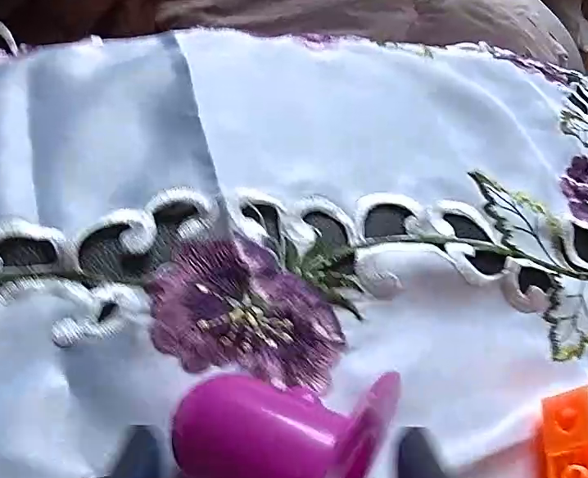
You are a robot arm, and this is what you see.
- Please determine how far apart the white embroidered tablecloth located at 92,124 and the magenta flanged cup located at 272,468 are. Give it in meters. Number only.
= 0.140
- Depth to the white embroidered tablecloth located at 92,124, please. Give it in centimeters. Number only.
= 17.3
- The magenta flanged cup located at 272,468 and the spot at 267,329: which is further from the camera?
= spot at 267,329
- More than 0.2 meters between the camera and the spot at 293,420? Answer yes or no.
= No
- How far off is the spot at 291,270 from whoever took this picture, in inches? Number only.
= 6.2
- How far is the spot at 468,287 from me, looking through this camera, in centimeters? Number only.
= 17.6
